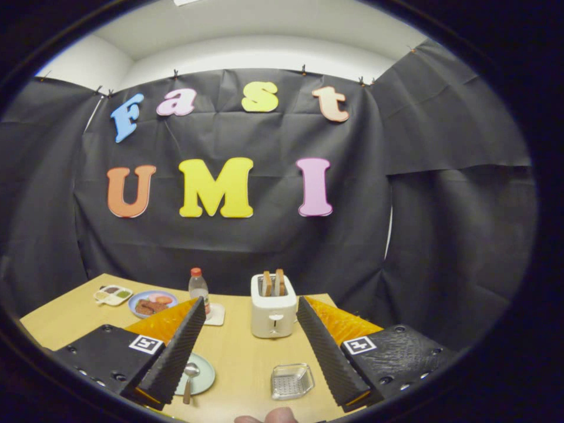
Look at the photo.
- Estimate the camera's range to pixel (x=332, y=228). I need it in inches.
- The depth is 34.2 inches.
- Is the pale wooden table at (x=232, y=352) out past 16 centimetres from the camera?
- yes
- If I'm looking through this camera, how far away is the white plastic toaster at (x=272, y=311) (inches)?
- I'd estimate 16.4 inches.
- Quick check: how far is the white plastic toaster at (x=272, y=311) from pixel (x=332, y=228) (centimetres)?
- Straight line: 55.7 centimetres.
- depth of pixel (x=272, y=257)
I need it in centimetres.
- Maybe 83.9 centimetres.
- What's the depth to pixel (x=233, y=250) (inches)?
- Estimated at 31.9 inches.
